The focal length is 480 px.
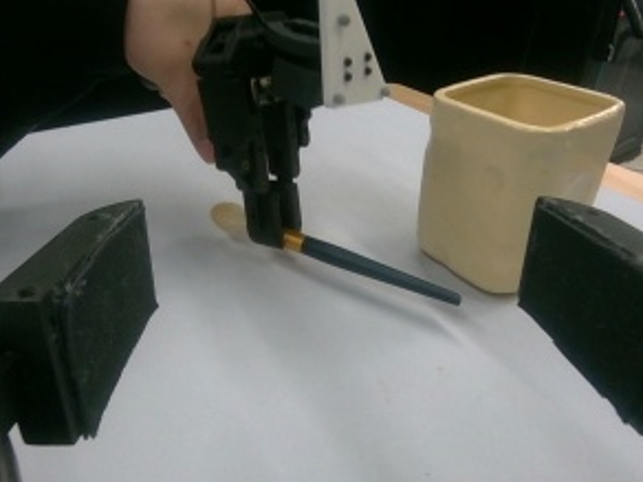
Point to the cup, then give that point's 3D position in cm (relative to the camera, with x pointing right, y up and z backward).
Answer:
[516,174], at (9.9, 3.4, -24.8)

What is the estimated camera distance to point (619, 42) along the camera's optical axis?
4.946 feet

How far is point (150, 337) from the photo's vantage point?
0.271 metres

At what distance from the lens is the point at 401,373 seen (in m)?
0.250

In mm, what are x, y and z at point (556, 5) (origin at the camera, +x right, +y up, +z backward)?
(653, 658, -1350)

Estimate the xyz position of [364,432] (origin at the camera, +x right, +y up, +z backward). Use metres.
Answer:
(0.020, -0.088, -0.220)

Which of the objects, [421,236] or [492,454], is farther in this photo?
[421,236]

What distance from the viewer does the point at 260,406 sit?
0.232 meters

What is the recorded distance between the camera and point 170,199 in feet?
1.338

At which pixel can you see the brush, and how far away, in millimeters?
(366, 265), 293 millimeters

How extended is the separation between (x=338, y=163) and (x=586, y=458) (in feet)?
1.056

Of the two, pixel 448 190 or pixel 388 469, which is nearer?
pixel 388 469

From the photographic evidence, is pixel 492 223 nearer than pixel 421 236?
Yes

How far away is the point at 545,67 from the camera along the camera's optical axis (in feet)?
4.755

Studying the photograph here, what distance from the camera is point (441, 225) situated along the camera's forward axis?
0.997 ft

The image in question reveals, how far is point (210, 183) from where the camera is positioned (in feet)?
1.409

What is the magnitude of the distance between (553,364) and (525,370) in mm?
17

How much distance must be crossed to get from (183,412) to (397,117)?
436mm

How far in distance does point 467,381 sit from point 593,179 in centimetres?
13.4
